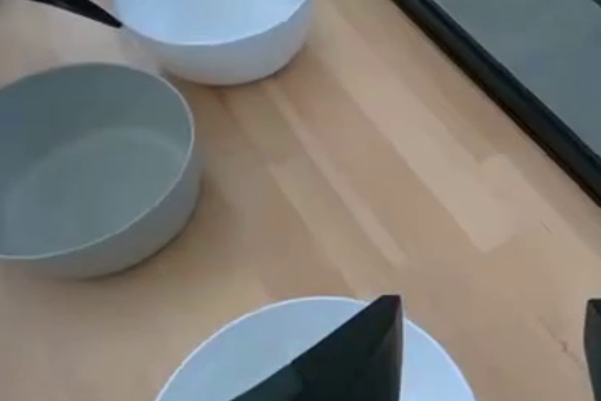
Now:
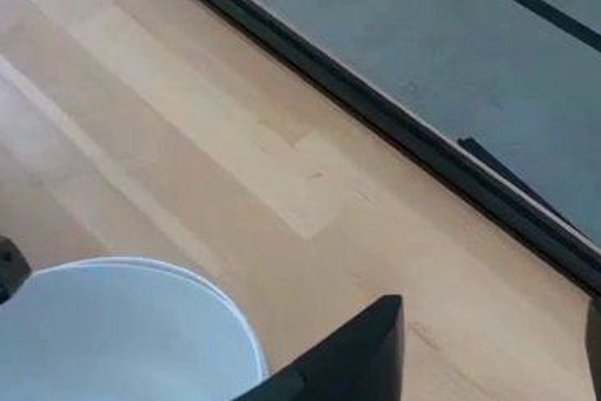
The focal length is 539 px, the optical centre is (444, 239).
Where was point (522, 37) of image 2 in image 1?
out of view
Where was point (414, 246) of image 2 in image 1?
[584, 278]
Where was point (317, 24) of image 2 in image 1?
hidden
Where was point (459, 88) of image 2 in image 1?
[594, 135]
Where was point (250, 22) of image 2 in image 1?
[457, 46]
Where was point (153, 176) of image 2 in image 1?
[354, 169]
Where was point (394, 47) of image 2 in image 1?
[537, 86]
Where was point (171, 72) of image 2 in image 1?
[381, 80]
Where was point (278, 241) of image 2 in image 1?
[457, 248]
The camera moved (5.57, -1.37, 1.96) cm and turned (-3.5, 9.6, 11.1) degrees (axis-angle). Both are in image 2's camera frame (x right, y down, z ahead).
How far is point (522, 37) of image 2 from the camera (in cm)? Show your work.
In image 1: out of view, so can't triangulate
Estimated depth ≈ 173.3 cm
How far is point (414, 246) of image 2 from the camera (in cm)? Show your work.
In image 1: (584, 278)
Lens distortion: small
With the camera's turn undone = (584, 278) rotated by (3.5, -9.6, -11.1) degrees = (493, 226)
Disparity in x = 493 - 414 = 79 px
Pixels from centre = 493 - 444 = 49 px
Depth = (focal length · move right - pixels from centre · move ahead) / disparity = (539 · 5.57 - 49 · 1.96) / 79 = (3002.23 - 96.04) / 79 = 2906.19 / 79 = 36.8 cm
